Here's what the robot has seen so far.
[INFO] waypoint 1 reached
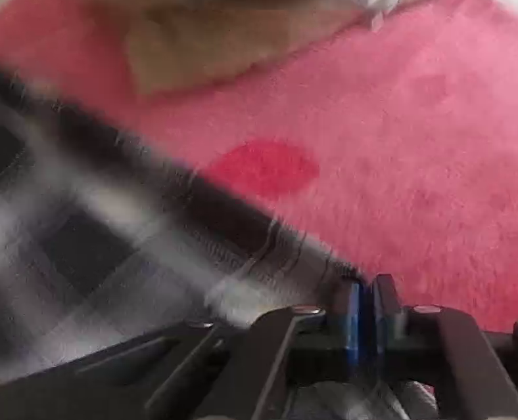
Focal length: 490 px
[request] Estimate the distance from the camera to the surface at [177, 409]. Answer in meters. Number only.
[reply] 0.075
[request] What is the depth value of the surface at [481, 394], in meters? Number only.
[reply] 0.063
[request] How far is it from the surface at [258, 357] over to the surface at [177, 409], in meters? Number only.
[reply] 0.017
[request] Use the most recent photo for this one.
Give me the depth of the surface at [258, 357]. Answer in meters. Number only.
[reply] 0.082
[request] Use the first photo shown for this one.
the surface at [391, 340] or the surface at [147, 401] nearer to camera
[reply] surface at [147, 401]
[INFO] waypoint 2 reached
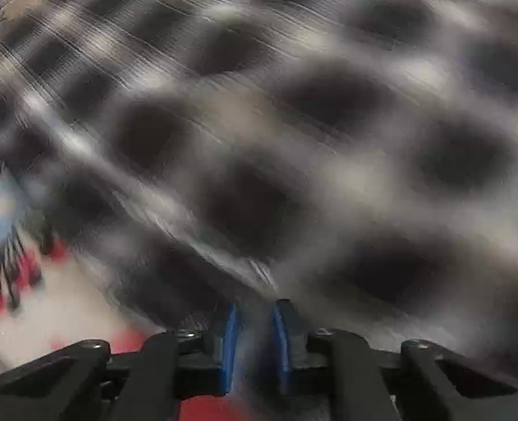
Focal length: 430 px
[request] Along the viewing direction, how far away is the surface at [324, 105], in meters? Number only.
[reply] 0.208
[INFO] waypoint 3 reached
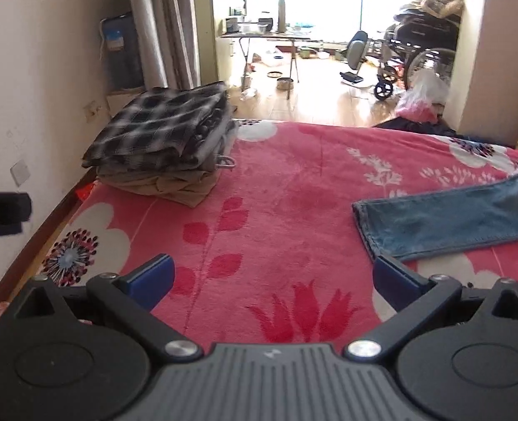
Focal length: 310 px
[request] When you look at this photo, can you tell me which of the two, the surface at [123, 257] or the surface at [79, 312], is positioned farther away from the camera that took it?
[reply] surface at [123, 257]
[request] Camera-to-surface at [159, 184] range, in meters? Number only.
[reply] 0.505
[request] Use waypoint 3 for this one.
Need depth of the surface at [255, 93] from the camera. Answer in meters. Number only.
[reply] 2.474
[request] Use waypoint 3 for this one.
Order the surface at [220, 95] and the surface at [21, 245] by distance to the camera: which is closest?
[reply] surface at [220, 95]
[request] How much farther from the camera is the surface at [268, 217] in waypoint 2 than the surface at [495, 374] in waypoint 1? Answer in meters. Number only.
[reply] 0.118
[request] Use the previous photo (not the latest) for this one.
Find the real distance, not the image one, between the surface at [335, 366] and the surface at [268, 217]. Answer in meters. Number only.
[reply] 0.107
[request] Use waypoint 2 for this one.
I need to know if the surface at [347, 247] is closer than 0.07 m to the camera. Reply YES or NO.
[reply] NO.
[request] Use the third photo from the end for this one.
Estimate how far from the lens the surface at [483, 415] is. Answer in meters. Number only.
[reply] 0.058
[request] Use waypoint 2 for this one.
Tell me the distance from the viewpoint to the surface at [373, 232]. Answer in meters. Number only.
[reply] 0.170
